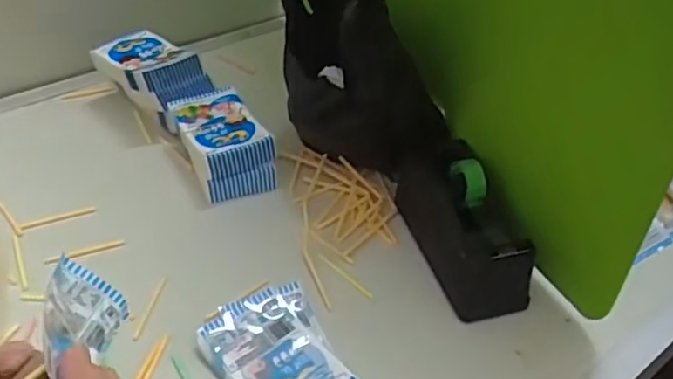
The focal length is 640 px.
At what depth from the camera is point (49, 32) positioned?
31.99 inches

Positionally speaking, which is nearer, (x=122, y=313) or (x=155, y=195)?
(x=122, y=313)

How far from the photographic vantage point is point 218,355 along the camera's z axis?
45.8cm

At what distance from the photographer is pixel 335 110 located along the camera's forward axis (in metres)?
0.546

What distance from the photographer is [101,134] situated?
671mm

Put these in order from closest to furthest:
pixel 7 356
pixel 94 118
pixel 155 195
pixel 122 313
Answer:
1. pixel 7 356
2. pixel 122 313
3. pixel 155 195
4. pixel 94 118

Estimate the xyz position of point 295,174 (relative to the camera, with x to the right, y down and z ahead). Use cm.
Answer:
(-4.0, -1.5, 62.7)

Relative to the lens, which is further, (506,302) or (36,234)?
(36,234)

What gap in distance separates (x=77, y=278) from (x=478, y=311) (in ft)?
0.963

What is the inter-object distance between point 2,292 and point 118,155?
196mm

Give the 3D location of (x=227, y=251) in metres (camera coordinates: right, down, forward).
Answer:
(-0.093, 0.054, 0.552)

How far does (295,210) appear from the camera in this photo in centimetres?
57.9

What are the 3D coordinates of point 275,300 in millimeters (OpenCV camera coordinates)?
(-48, 86, 497)

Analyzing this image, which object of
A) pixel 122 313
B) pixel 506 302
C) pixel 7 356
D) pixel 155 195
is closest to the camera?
pixel 7 356

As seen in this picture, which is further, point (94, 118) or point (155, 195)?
point (94, 118)

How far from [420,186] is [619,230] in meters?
0.164

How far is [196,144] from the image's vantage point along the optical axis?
1.941 ft

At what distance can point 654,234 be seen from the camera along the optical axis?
60.1 centimetres

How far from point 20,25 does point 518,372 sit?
70.7 centimetres

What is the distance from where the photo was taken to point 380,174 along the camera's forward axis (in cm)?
63.5

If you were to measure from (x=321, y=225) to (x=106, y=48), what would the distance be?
12.10 inches

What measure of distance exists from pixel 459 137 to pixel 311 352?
0.237 metres

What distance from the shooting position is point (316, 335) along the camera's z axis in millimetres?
481
